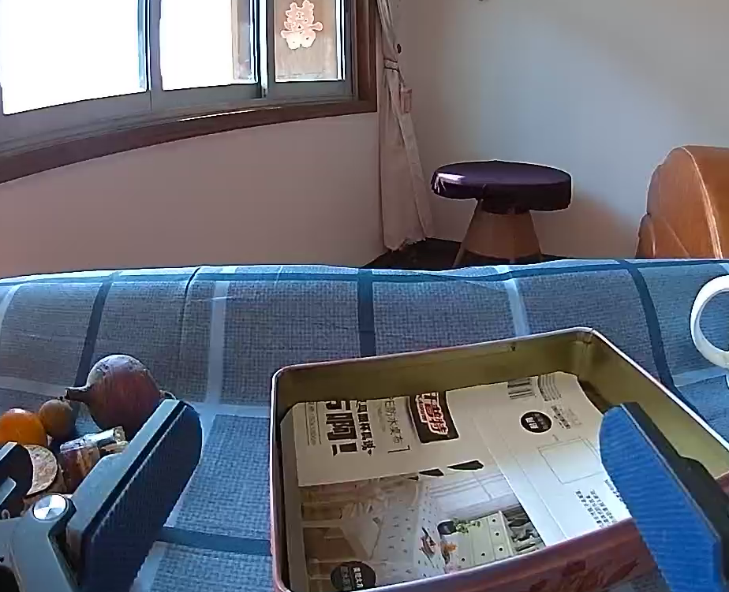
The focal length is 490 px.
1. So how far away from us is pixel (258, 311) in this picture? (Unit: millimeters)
Around 334 millimeters.
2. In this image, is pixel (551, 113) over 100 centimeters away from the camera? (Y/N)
Y.
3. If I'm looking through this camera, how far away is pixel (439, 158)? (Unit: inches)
About 98 inches.
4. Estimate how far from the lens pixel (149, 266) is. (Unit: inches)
53 inches, roughly.
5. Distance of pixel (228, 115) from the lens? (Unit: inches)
Roughly 58 inches from the viewpoint.
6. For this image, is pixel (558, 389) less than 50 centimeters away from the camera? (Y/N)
Y.
